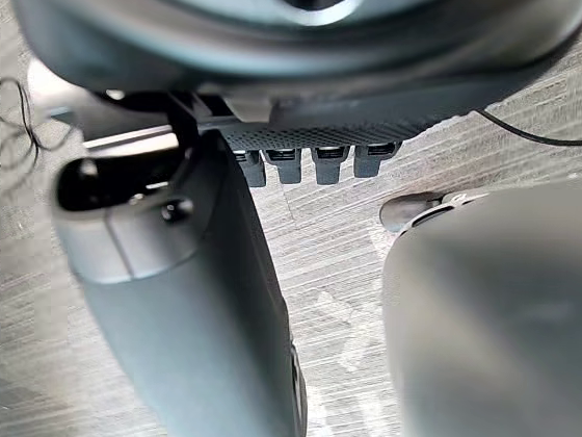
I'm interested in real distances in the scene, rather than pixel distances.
Q1. How distant is point (127, 412) from point (367, 282)? A rough figure will do.
A1. ~30 in.

Q2. What's the camera's distance to point (517, 320)? A rough figure will do.
A2. ~5 in.

Q3. Are the camera and point (79, 325) more than 20 in apart? Write 1 for yes and 0 for no.
A3. 1

Q4. Which one is farther, camera-wise: point (211, 39) or point (325, 264)?
A4. Point (325, 264).

